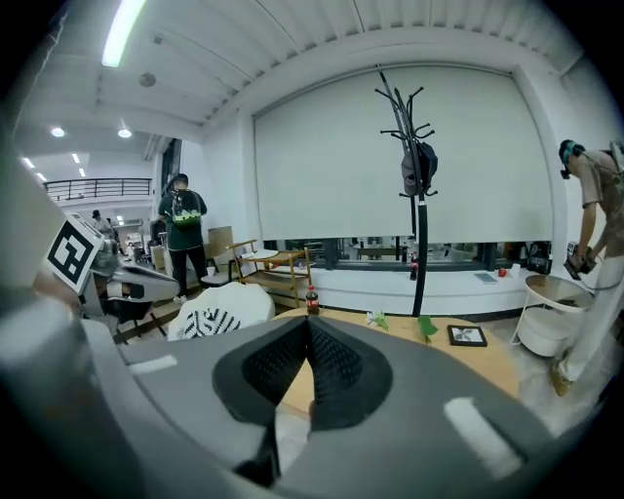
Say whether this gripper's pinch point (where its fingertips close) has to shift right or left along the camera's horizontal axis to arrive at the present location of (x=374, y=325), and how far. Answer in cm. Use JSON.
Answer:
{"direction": "right", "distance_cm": 28.8}

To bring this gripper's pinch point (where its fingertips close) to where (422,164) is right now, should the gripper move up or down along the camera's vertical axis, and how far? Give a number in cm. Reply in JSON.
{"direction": "up", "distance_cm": 45.9}

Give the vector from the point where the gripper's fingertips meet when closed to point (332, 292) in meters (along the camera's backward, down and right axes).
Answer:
(-1.210, 0.435, 0.233)

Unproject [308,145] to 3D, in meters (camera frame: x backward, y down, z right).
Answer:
(-1.394, -0.996, -0.001)

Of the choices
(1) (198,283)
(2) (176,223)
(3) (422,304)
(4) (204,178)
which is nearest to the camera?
(3) (422,304)

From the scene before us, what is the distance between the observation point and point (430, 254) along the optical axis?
126.8 cm

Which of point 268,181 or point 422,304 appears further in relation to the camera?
point 268,181

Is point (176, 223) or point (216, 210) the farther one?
point (216, 210)

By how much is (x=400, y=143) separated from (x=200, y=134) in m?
2.87

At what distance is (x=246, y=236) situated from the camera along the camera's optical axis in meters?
1.73

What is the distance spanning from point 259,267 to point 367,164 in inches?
62.52

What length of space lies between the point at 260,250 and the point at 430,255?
67.58 inches

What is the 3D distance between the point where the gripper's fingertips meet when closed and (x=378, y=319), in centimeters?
59.1

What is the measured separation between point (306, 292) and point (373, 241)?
0.90 meters

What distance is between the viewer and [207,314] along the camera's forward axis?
2.680 feet

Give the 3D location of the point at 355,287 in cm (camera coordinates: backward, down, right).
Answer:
(-121.0, 41.2, 40.4)

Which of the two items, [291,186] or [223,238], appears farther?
[223,238]

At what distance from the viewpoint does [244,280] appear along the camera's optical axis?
1.32m

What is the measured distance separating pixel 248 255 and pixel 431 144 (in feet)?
6.17

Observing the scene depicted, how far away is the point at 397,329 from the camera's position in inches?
19.44

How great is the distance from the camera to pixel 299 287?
56.90 inches

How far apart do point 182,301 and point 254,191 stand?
1625 millimetres

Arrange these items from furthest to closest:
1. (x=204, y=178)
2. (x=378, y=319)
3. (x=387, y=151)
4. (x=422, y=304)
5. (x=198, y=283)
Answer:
(x=204, y=178) → (x=198, y=283) → (x=387, y=151) → (x=422, y=304) → (x=378, y=319)

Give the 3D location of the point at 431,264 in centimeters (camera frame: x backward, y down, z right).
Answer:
(-119.5, 23.8, 120.7)

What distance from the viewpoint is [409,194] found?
0.77m

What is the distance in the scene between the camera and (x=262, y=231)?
1.86 m

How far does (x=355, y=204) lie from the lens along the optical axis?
4.249 ft
